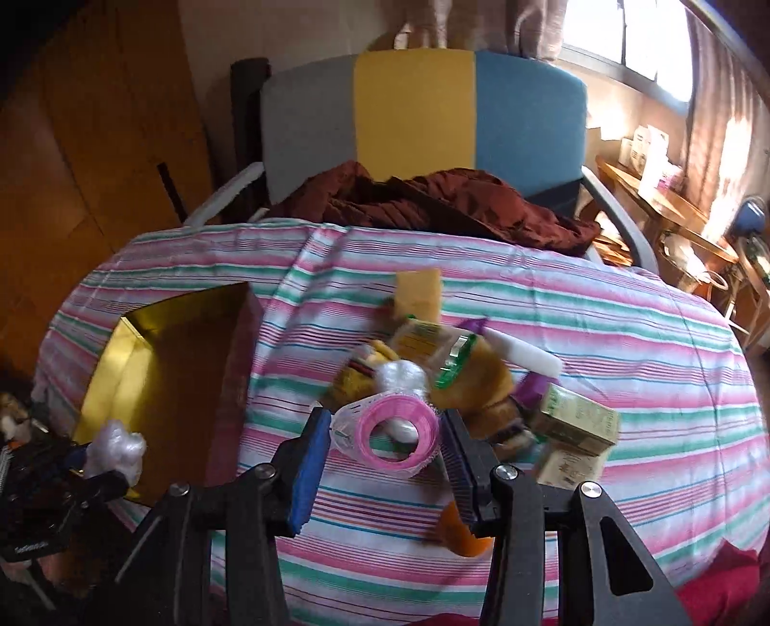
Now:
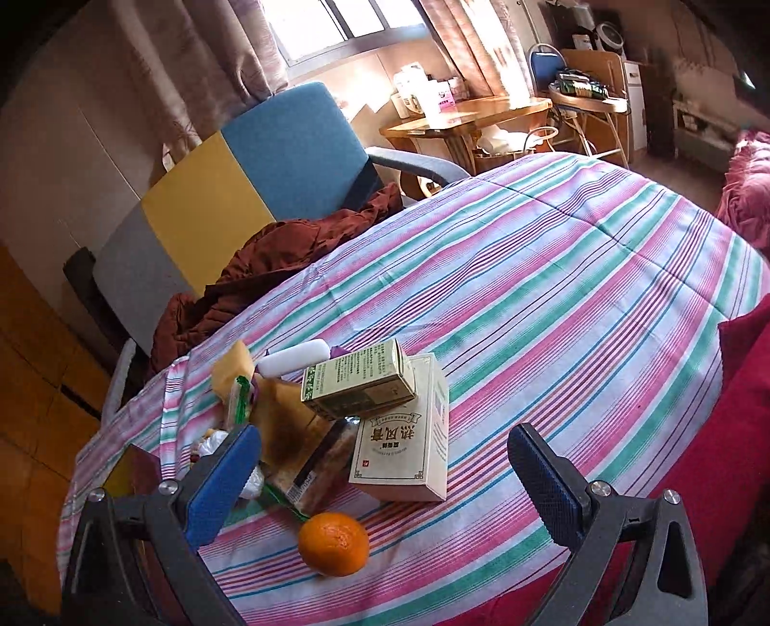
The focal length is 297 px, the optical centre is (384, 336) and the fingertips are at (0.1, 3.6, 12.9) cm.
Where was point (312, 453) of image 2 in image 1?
[487, 437]
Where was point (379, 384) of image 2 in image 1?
[599, 440]
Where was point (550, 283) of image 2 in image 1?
[672, 425]
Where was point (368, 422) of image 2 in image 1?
[561, 453]
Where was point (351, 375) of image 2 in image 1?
[586, 420]
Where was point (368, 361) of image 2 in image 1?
[600, 418]
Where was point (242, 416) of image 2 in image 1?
[455, 373]
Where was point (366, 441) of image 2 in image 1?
[554, 467]
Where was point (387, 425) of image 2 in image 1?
[573, 465]
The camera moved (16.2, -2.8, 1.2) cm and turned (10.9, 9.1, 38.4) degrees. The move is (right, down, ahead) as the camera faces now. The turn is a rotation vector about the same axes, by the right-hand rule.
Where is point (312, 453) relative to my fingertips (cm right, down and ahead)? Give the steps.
Same point in image 1: (487, 437)
Lens distortion: too large to triangulate
Depth by eye ≈ 22.5 cm
Right of the camera ≈ -5.9 cm
Down from the camera ≈ 9.6 cm
Offset = (right, down, depth) - fingertips = (-5.9, 9.6, 22.5) - (0.1, 3.6, 12.9) = (-6.0, 6.0, 9.6) cm
Between the fingers? no
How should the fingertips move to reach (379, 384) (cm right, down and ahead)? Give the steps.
Same point in image 1: (599, 440)
Lens distortion: too large to triangulate
Depth by eye ≈ 17.7 cm
Right of the camera = (x - centre x) × depth / focal length = (379 - 384) × 17.7 / 297 = -0.3 cm
Down from the camera = (y - centre y) × depth / focal length = (384 - 336) × 17.7 / 297 = 2.9 cm
Offset = (right, down, depth) - fingertips = (-0.3, 2.9, 17.7) - (0.1, 3.6, 12.9) = (-0.4, -0.7, 4.8) cm
Between the fingers? no
